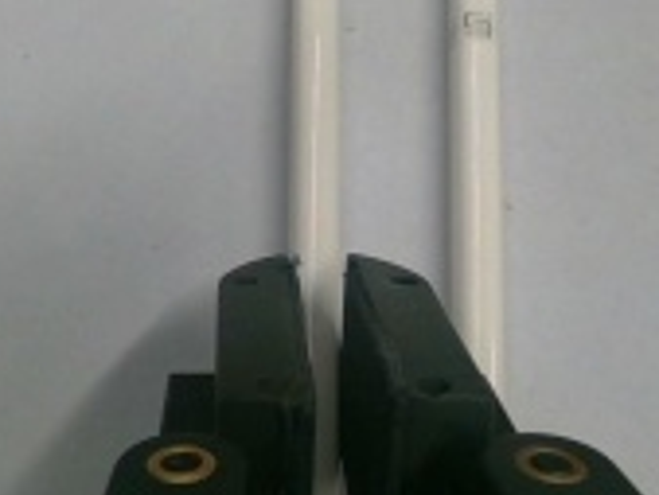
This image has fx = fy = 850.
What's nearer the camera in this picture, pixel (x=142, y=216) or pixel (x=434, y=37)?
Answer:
Pixel (x=142, y=216).
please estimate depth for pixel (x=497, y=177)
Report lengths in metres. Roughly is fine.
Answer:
0.14 meters.
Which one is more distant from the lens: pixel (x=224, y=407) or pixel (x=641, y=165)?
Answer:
Pixel (x=641, y=165).
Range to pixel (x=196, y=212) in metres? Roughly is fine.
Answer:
0.13 meters.
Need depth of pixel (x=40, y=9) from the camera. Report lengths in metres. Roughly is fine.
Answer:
0.14 meters.
